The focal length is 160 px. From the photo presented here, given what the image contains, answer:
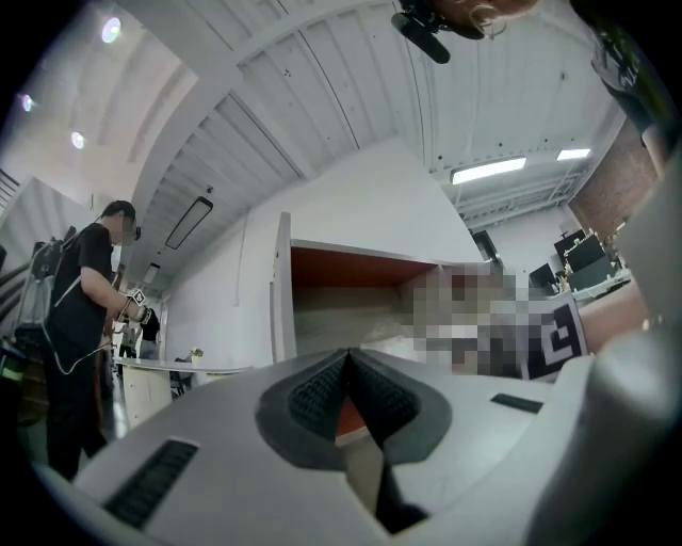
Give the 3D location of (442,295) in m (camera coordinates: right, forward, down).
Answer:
(0.209, 0.302, 0.052)

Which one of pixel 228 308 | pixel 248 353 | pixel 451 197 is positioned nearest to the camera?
pixel 248 353

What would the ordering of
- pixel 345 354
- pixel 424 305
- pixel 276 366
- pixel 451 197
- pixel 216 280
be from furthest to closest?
pixel 451 197
pixel 216 280
pixel 424 305
pixel 345 354
pixel 276 366

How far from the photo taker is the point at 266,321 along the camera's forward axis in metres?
1.184

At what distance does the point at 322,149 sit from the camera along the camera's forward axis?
1424 mm

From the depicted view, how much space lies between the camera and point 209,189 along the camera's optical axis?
1484mm

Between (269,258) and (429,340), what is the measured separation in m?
1.406

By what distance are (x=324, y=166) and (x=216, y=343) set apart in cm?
224.5

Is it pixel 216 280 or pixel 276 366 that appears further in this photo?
pixel 216 280

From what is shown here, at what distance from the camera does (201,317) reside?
5.502ft

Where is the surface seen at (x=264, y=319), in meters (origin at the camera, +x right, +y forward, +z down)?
(-0.626, 1.198, 0.391)

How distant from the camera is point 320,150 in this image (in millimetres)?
1430

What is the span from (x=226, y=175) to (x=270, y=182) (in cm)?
51.3

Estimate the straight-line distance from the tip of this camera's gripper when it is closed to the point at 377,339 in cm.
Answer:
24.6

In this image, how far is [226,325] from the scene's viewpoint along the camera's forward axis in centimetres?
140.1

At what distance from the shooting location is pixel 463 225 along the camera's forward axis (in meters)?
0.808

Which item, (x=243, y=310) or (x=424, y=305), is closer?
(x=424, y=305)

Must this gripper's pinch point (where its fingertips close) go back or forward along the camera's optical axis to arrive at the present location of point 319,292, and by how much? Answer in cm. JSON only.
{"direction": "forward", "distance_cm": 20.5}

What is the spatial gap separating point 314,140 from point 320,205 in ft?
2.351

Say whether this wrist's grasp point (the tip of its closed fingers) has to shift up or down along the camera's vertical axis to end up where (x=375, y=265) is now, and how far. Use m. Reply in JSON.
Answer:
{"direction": "up", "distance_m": 0.064}

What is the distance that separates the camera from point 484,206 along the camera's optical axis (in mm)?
2340

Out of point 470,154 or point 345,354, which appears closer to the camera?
point 345,354

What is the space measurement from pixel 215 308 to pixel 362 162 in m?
2.229

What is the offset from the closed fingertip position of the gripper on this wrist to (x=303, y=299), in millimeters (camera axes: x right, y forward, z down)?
(-81, 184, -1)

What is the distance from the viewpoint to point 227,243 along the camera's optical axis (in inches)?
74.18

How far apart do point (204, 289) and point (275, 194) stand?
1634 mm

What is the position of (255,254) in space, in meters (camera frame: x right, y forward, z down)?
(-0.884, 1.513, -0.170)
